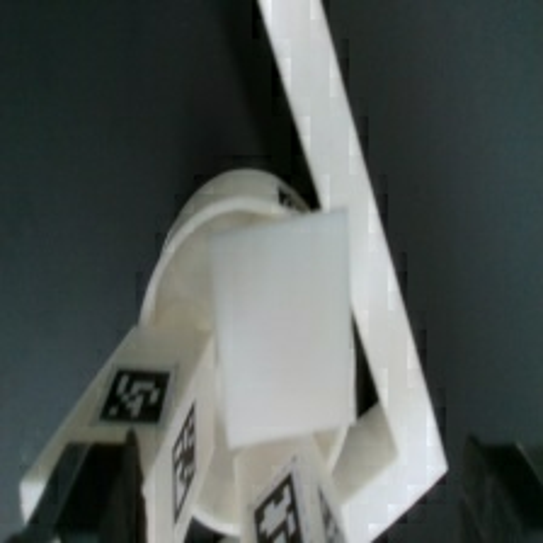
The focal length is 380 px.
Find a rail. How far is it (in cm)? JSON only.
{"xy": [328, 122], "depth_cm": 15.6}
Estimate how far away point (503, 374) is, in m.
0.220
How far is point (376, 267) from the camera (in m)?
0.170
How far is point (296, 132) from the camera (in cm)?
18.6
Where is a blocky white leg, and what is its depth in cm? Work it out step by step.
Pixel: (272, 340)
Opposite edges: (217, 332), (351, 326)
Size in pixels = √((351 - 217)² + (332 - 326)²) = 134 px
Physical size ≈ 3.3 cm
Distance from the camera = focal length · physical size / size in pixels = 380 · 3.3 / 134 = 9.4 cm
